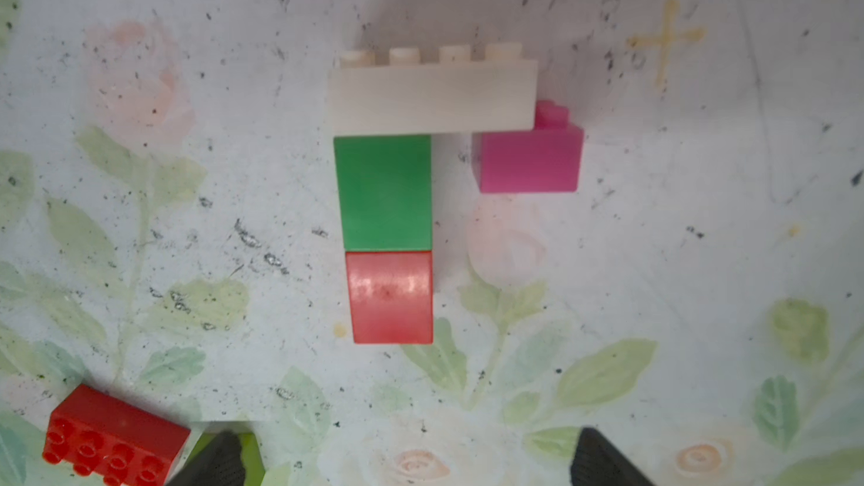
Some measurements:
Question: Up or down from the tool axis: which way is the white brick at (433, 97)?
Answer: up

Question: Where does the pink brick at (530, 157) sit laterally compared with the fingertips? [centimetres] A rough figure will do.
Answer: right by 4 centimetres

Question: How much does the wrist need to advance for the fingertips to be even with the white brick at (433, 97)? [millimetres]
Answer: 62 millimetres

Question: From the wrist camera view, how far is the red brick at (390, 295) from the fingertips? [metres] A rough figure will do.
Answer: 0.06 metres

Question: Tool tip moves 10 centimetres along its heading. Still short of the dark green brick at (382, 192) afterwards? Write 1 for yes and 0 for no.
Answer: 0

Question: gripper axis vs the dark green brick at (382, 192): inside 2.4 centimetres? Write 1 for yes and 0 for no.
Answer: 0

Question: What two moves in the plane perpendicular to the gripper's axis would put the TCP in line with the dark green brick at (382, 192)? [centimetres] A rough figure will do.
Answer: left by 1 centimetre, up by 4 centimetres

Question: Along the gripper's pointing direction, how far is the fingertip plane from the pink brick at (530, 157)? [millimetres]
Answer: 60 millimetres

